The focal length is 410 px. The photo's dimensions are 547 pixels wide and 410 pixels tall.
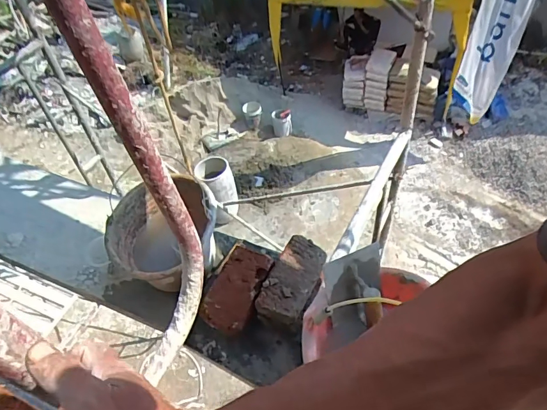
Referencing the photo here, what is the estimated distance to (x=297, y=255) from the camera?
94.7 cm

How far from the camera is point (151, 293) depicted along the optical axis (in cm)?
106.4

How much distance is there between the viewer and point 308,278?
3.039 ft

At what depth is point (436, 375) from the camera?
0.773ft

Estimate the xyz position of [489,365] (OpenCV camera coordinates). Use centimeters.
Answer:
(12.2, 9.1, 23.4)

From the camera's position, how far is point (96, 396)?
0.826 feet

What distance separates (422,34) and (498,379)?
1135 millimetres

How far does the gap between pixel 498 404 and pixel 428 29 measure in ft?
3.790

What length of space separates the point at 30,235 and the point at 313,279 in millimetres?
836

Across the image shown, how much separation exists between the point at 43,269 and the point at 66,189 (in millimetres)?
290

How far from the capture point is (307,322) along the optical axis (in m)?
0.751

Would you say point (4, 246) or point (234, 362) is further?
point (4, 246)

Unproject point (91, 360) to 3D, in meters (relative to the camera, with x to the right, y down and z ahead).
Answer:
(-0.134, 0.115, 0.305)

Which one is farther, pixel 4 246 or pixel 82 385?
pixel 4 246

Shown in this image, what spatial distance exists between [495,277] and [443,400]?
0.077 meters

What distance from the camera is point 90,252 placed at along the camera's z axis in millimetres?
1125

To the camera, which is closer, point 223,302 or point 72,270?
point 223,302

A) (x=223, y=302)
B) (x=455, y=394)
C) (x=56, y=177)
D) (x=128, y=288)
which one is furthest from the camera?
(x=56, y=177)

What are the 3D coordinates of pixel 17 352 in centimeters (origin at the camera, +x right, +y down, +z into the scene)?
(-19.7, 11.3, 31.9)

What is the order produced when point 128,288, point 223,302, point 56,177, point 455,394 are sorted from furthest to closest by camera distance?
point 56,177, point 128,288, point 223,302, point 455,394

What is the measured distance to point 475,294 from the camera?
0.808 feet

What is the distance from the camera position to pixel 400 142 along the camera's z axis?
149.5 centimetres

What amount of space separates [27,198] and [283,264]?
0.875 metres
